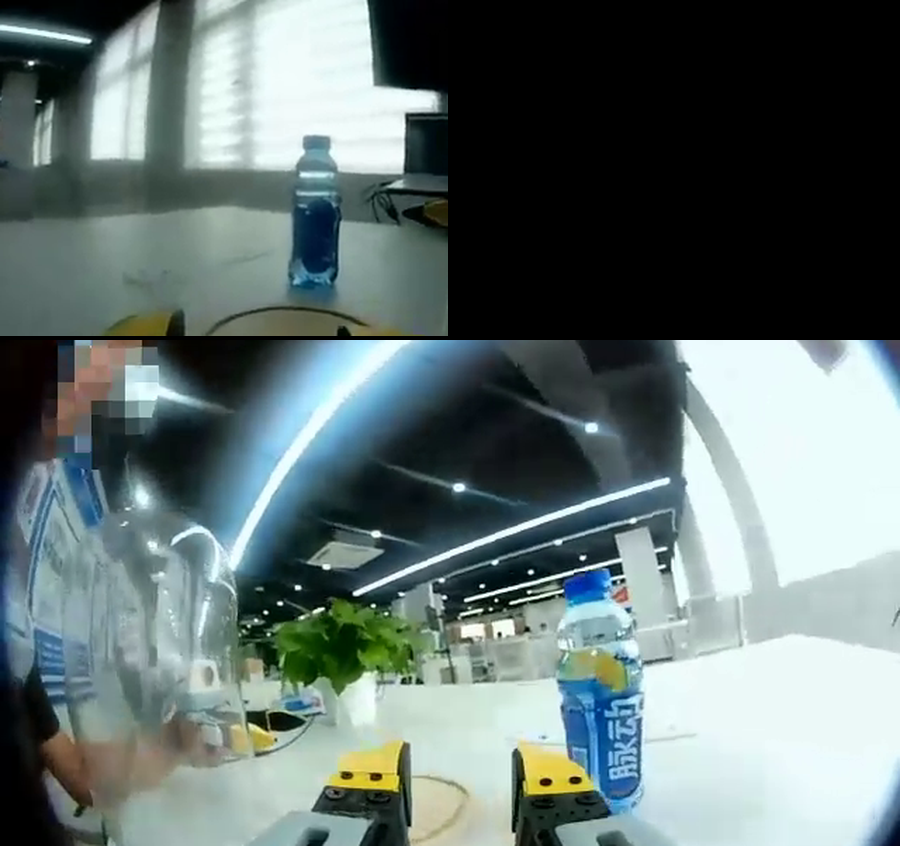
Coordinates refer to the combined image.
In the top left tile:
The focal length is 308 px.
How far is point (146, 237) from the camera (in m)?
0.680
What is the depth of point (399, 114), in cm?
129.9
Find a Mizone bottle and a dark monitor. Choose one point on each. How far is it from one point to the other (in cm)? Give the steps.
Mizone bottle: at (314, 216), depth ≈ 40.0 cm
Dark monitor: at (419, 35), depth ≈ 84.7 cm
Gap across the image ≈ 70.4 cm
Depth gap = 84.7 − 40.0 = 44.7 cm
Distance = √(gap across the image² + depth gap²) = √(70.4² + 44.7²) = 83.4 cm
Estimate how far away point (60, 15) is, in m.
2.636
